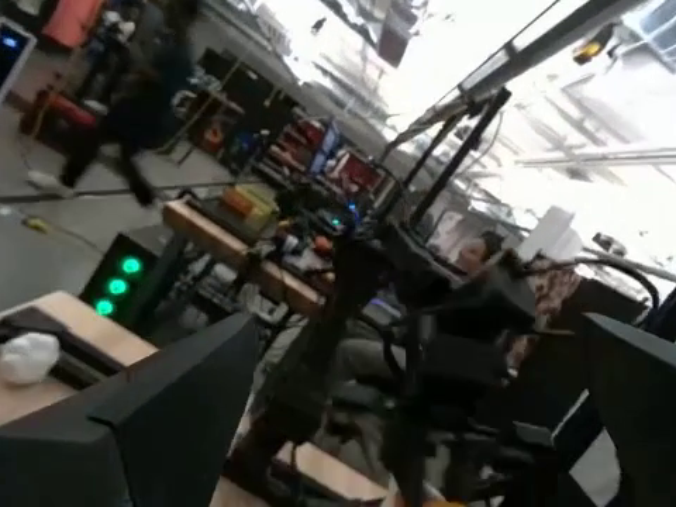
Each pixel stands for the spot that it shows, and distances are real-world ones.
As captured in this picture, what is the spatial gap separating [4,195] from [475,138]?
2.743 m

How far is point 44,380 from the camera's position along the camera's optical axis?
0.611 metres

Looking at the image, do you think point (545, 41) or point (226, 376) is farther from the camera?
point (545, 41)

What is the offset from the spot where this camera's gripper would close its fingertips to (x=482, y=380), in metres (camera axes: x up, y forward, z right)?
(-0.077, 0.230, 0.090)

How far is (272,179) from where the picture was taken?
3.070 meters

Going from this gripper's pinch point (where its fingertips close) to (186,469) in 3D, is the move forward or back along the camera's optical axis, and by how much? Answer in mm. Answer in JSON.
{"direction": "back", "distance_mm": 30}

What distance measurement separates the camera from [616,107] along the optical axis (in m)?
3.547

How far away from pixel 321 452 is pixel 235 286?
7.578ft

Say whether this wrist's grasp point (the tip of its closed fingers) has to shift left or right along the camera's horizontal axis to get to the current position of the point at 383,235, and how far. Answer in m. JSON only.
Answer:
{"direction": "right", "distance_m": 0.045}

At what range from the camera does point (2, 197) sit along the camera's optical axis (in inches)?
110.70

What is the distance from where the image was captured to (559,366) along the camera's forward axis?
10.961 feet

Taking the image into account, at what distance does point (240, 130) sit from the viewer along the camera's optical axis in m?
5.272

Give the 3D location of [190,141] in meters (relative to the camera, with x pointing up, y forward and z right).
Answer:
(1.278, 5.388, -1.664)

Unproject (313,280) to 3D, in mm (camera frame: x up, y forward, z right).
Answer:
(-110, 1837, -93)

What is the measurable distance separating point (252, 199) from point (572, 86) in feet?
10.136

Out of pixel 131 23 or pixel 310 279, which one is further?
pixel 131 23

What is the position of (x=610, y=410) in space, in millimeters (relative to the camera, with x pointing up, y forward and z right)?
(-32, 88, 56)

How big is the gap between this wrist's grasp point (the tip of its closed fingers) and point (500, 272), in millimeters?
302

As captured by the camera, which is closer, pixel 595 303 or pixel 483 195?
pixel 595 303

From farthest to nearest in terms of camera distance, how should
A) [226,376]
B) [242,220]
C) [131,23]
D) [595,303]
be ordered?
[131,23]
[595,303]
[242,220]
[226,376]

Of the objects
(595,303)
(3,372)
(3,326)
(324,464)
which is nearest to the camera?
(3,372)

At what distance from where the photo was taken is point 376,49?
4916mm

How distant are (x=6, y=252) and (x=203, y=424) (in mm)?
2789

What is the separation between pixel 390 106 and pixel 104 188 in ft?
9.530

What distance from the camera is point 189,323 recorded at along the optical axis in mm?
2643

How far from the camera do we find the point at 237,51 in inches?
203.38

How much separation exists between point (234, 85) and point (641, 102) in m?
4.029
